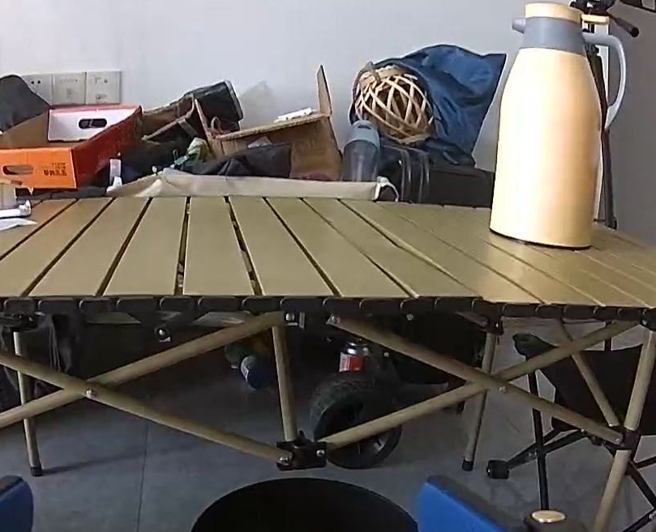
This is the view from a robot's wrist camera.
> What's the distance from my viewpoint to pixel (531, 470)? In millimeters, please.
Roughly 1140 millimeters
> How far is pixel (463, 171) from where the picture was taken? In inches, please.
Roughly 50.7 inches
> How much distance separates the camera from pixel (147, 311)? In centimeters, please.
Roughly 43.5 centimeters
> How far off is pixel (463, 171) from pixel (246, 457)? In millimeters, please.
Roughly 749 millimeters
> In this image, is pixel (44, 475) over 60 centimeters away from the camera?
Yes
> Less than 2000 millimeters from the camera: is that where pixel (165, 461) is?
Yes
